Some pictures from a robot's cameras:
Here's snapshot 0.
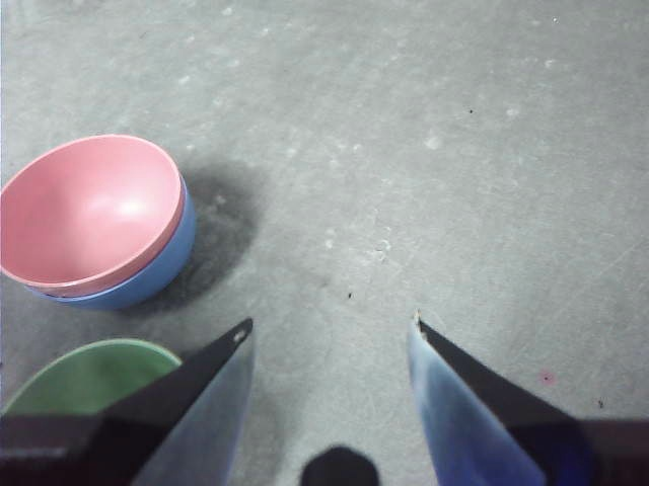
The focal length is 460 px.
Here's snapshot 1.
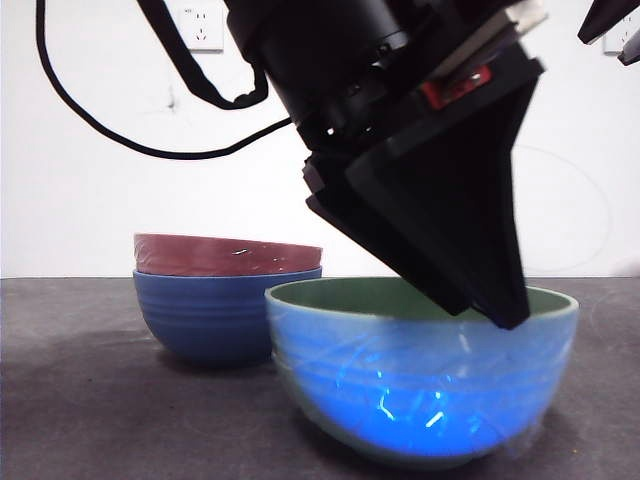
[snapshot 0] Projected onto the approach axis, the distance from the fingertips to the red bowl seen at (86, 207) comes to 29.0 cm.
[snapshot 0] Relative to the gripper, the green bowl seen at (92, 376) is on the left.
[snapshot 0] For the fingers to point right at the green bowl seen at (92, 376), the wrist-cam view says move down.
